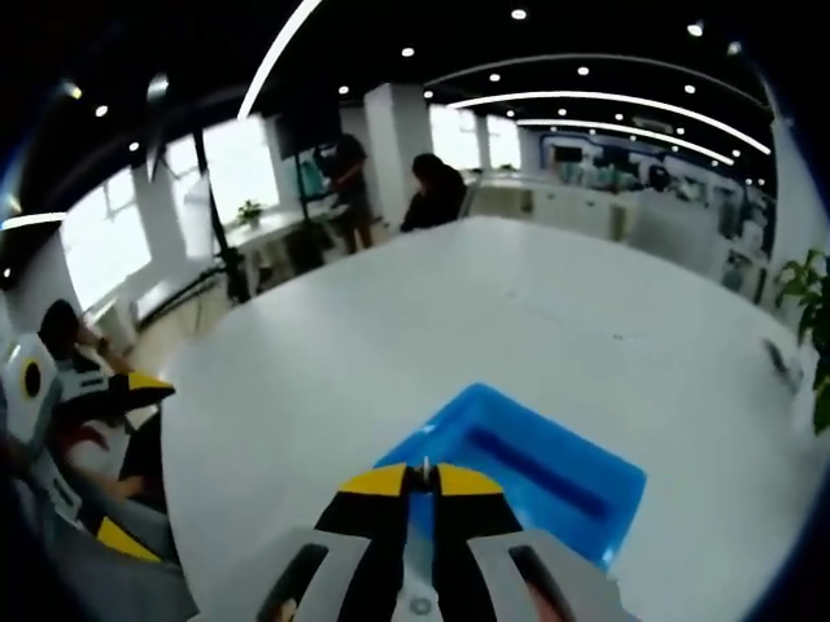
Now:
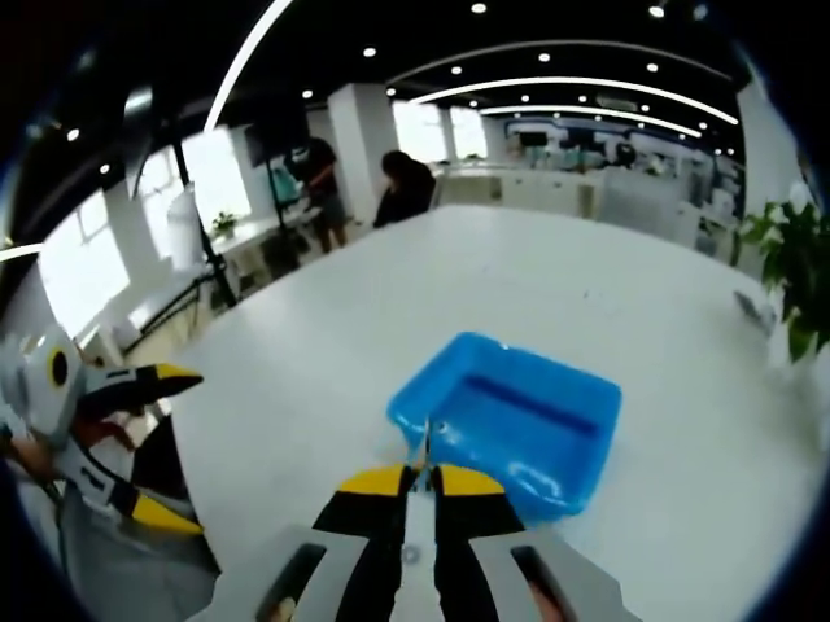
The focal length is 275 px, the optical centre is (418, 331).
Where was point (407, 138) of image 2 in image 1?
[442, 142]
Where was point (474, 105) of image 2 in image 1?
[510, 115]
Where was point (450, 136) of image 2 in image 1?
[485, 145]
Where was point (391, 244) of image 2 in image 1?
[413, 253]
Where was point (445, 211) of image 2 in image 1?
[473, 223]
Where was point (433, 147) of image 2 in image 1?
[467, 154]
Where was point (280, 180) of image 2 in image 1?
[308, 174]
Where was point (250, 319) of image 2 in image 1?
[259, 319]
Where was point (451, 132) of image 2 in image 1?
[487, 141]
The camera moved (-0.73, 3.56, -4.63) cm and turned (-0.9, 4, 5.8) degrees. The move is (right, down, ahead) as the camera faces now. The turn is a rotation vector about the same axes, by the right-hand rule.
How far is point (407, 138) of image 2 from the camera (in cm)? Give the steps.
In image 1: (442, 142)
Lens distortion: too large to triangulate
Estimated depth ≈ 409.6 cm
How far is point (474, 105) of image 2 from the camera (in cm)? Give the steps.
In image 1: (510, 115)
Lens distortion: too large to triangulate
Estimated depth ≈ 444.8 cm
